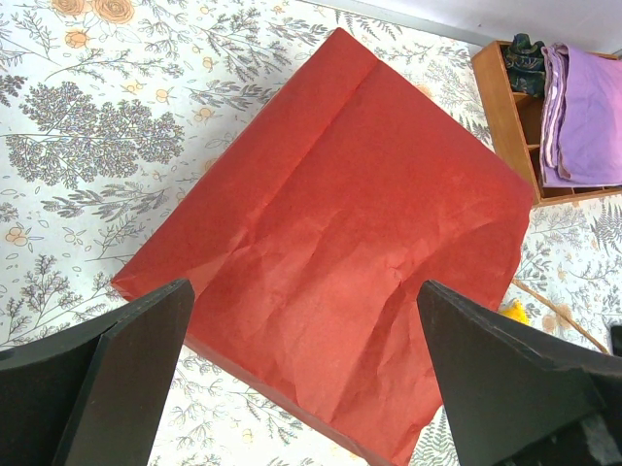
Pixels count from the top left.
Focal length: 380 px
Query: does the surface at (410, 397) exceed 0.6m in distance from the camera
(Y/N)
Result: N.
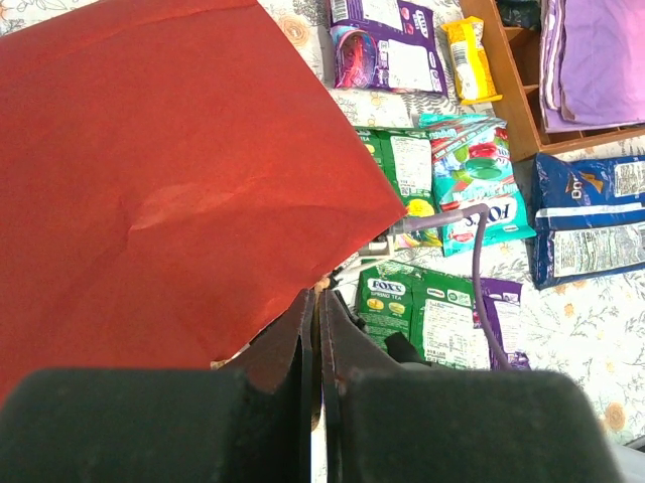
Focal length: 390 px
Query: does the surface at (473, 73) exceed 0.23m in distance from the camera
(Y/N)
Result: Y.
